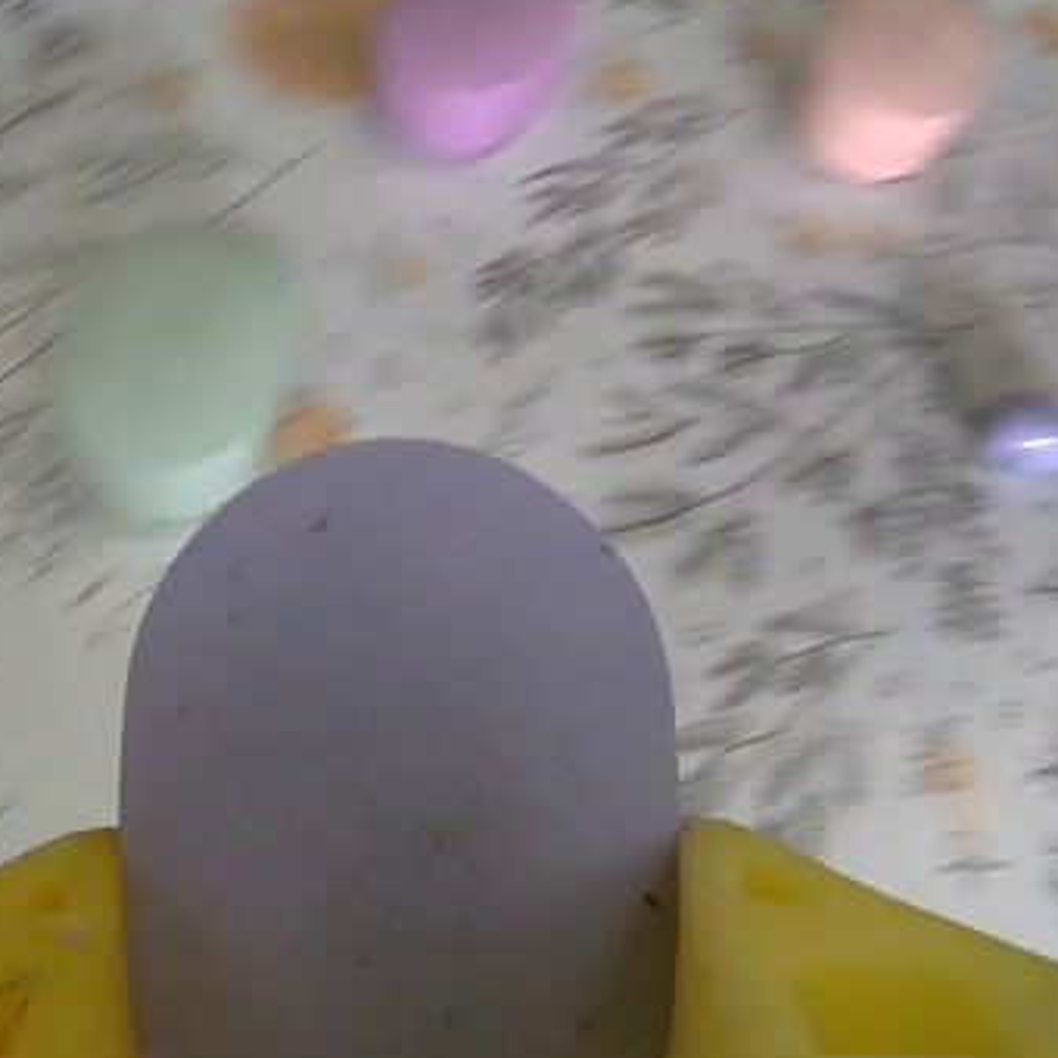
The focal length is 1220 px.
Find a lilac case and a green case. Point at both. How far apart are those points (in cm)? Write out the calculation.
Lilac case: at (396, 739), depth ≈ 8.2 cm
Green case: at (182, 368), depth ≈ 21.7 cm
Offset across the image ≈ 5.1 cm
Depth offset = 21.7 − 8.2 = 13.5 cm
Straight-line distance = √(offset across the image² + depth offset²) = √(5.1² + 13.5²) = 14.4 cm
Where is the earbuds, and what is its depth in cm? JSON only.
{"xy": [1031, 440], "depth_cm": 25.4}
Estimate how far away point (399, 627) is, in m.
0.084
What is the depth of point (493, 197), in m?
0.286
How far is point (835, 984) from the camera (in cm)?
6.8
